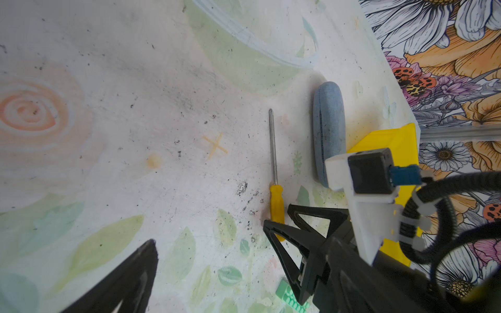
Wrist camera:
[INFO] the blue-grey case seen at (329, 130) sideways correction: right 13.2 cm
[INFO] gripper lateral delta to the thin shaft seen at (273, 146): right 4.1 cm
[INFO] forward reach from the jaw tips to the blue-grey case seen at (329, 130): 19.2 cm
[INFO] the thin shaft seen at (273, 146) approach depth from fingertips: 15.7 cm
